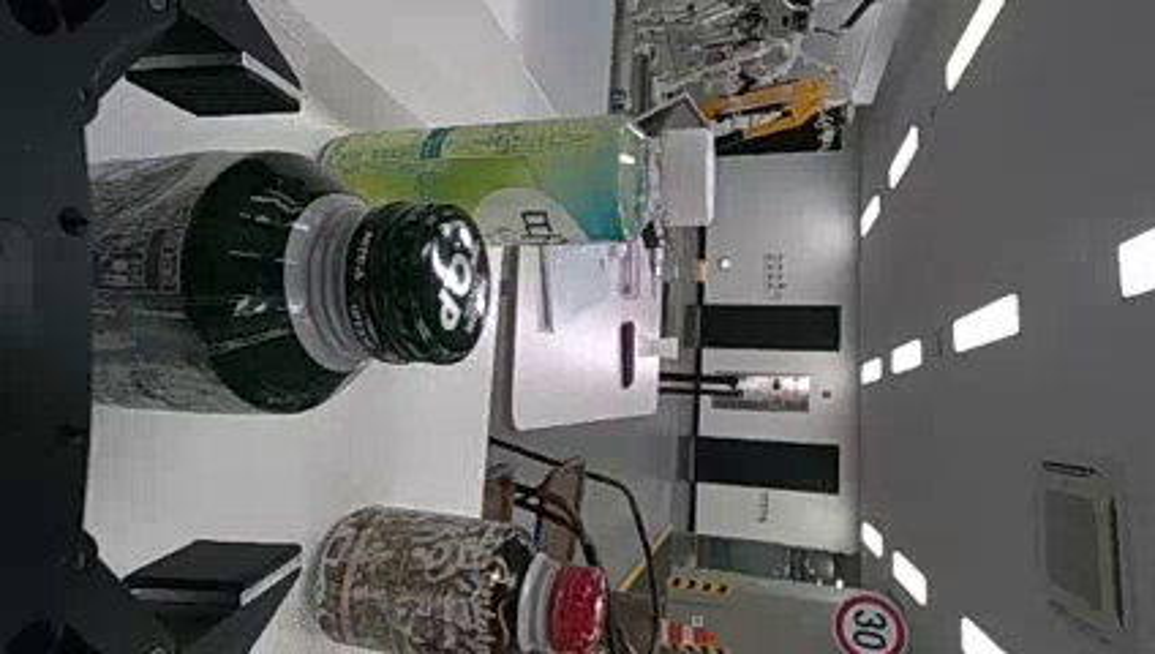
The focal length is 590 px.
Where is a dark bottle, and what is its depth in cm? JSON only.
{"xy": [271, 284], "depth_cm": 13.1}
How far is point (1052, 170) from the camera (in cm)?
351.3
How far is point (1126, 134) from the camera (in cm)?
282.7
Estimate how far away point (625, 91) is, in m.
4.035
